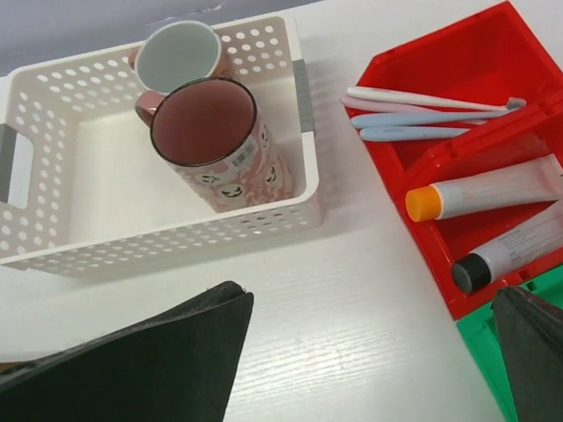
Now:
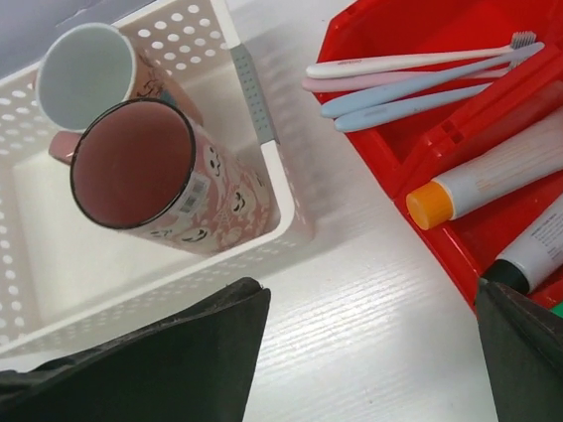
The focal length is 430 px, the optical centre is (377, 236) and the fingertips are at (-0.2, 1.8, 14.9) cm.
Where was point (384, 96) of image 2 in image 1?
[402, 121]
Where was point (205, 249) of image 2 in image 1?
[233, 207]
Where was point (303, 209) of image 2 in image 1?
[318, 197]
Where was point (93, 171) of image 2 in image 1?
[170, 121]
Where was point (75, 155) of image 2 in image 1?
[158, 109]
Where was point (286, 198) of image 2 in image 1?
[313, 174]
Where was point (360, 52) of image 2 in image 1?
[391, 85]
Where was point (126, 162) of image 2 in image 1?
[198, 119]
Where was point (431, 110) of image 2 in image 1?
[436, 139]
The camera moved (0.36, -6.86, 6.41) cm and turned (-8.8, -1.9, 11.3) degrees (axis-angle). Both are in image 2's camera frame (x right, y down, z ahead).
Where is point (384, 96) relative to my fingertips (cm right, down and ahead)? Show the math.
In image 1: (402, 121)
Lens distortion: small
Without the rotation = (402, 121) rotated by (8.8, 1.9, -11.3) degrees = (387, 42)
Parallax in y = 42 - 96 = -54 px
Pixels from centre = 42 - 236 = -194 px
Depth = (focal length * move down - pixels from centre * move ahead) / parallax = (430 * (-6.86) - (-194) * 6.41) / (-54) = (-2949.8 - (-1243.54)) / (-54) = -1706.26 / (-54) = 31.6 cm
Right of the camera = (x - centre x) * depth / focal length = (384 - 377) * 31.6 / 430 = 0.5 cm
Down from the camera = (y - centre y) * depth / focal length = (96 - 236) * 31.6 / 430 = -10.3 cm
From the fingertips = (right, down, depth) - fingertips = (0.5, -10.3, 31.6) - (-0.2, 1.8, 14.9) = (0.7, -12.1, 16.7) cm
Is that point where the fingertips would close? no
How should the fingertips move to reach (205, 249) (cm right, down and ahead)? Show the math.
In image 1: (233, 207)
Lens distortion: small
Without the rotation = (233, 207) rotated by (8.8, 1.9, -11.3) degrees = (237, 168)
Parallax in y = 168 - 249 = -81 px
Pixels from centre = 168 - 236 = -68 px
Depth = (focal length * move down - pixels from centre * move ahead) / parallax = (430 * (-6.86) - (-68) * 6.41) / (-81) = (-2949.8 - (-435.88)) / (-81) = -2513.92 / (-81) = 31.0 cm
Right of the camera = (x - centre x) * depth / focal length = (205 - 377) * 31.0 / 430 = -12.4 cm
Down from the camera = (y - centre y) * depth / focal length = (249 - 236) * 31.0 / 430 = 0.9 cm
From the fingertips = (right, down, depth) - fingertips = (-12.4, 0.9, 31.0) - (-0.2, 1.8, 14.9) = (-12.2, -0.9, 16.1) cm
Is that point where the fingertips would close? no
